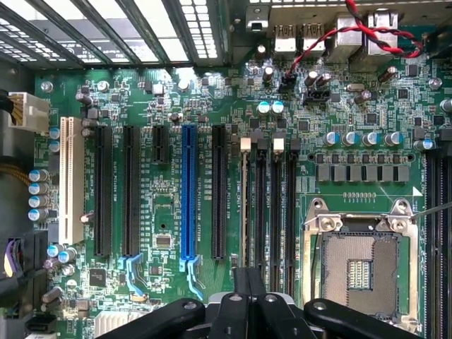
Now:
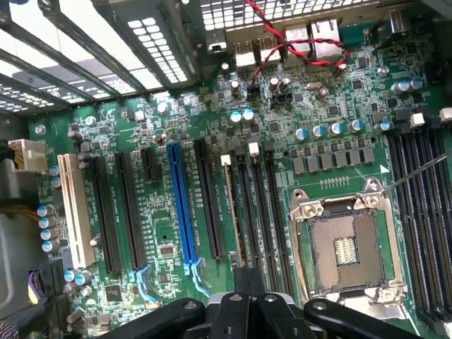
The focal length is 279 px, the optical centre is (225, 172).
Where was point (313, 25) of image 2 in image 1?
[371, 16]
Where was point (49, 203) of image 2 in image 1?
[43, 167]
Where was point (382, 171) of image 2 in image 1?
[414, 194]
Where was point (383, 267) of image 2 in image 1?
[398, 299]
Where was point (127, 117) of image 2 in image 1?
[144, 88]
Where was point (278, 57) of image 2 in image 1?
[323, 48]
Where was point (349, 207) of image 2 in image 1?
[370, 227]
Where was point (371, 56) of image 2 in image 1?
[424, 64]
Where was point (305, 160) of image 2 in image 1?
[331, 168]
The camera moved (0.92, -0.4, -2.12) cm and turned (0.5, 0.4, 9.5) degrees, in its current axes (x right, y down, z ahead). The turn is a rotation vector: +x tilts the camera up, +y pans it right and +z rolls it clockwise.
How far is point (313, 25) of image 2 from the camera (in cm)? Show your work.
Match in image 1: (371, 16)
Lens distortion: small
With the camera's turn undone = (371, 16) rotated by (-0.5, -0.4, -9.5) degrees = (341, -2)
Shift in x = 341 - 313 = 28 px
Pixels from centre = 341 - 225 = 116 px
Depth = (focal length × move right - pixels from centre × move ahead) / shift = (279 × 0.92 - 116 × (-2.12)) / 28 = (256.68 - (-245.92)) / 28 = 502.6 / 28 = 17.9 cm
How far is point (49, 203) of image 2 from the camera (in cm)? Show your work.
Match in image 1: (43, 167)
Lens distortion: small
With the camera's turn undone = (43, 167) rotated by (-0.5, -0.4, -9.5) degrees = (42, 200)
Shift in x = 42 - 49 = -7 px, too small to triangulate
Estimated depth ≈ 22.1 cm
